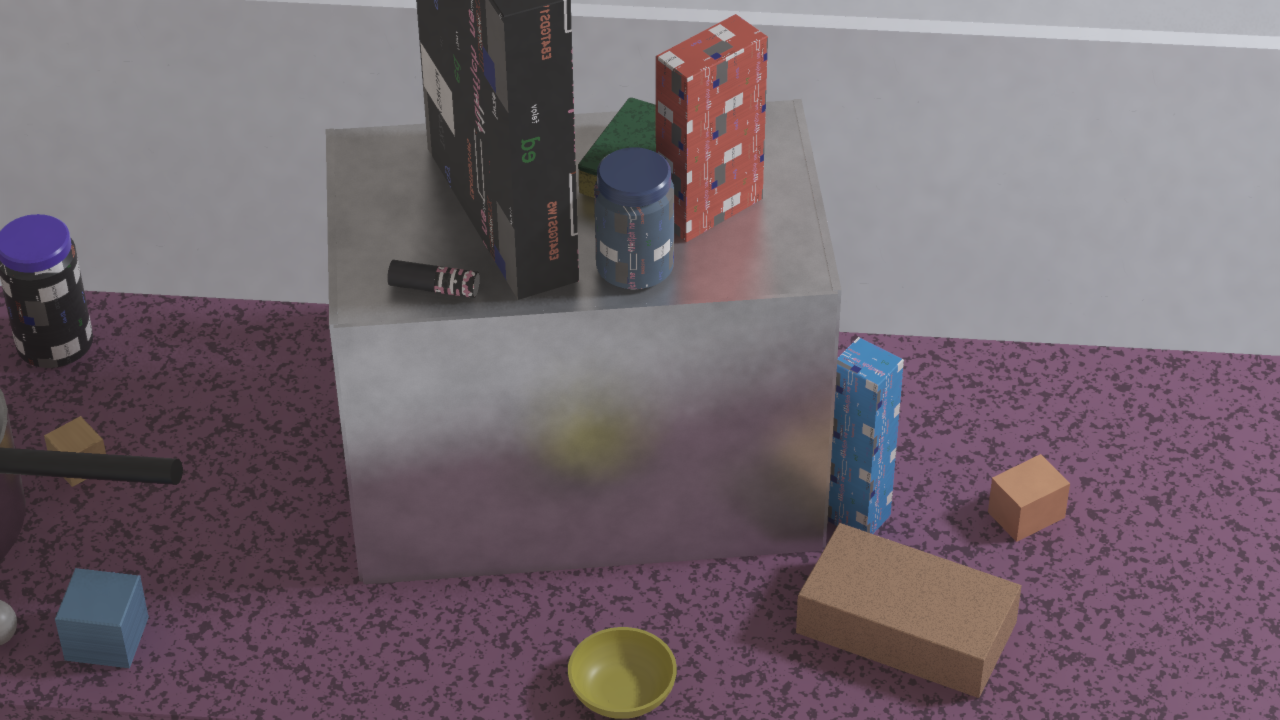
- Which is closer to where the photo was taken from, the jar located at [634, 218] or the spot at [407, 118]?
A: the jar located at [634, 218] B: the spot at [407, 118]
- A
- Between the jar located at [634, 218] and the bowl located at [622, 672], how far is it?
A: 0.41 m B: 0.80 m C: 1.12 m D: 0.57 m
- A
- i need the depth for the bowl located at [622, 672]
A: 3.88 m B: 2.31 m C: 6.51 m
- B
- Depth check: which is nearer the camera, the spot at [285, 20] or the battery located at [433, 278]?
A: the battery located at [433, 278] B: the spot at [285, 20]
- A
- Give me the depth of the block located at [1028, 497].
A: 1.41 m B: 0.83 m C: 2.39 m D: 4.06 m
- C
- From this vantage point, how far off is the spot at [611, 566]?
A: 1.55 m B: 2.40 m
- B
